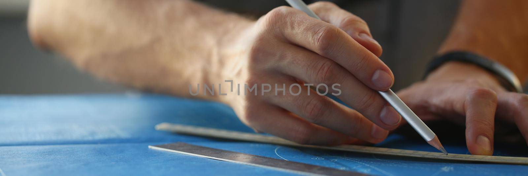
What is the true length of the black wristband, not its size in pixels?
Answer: roughly 6.3 centimetres
